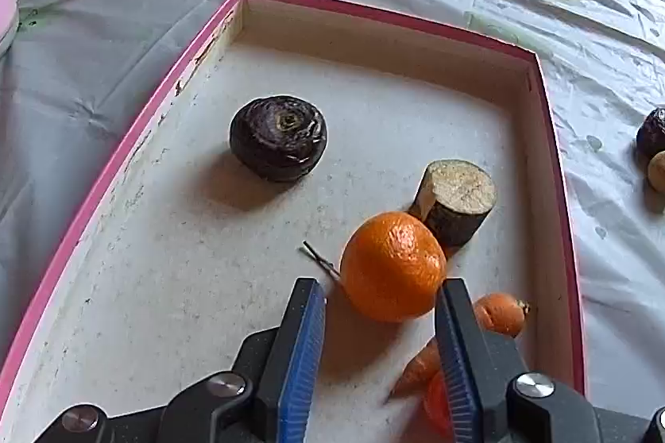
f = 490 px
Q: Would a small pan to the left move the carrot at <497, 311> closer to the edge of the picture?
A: yes
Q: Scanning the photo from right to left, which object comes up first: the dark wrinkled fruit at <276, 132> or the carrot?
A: the carrot
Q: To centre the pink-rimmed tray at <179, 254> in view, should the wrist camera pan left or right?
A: left
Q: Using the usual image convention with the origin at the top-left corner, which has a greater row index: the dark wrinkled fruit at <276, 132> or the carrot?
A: the carrot
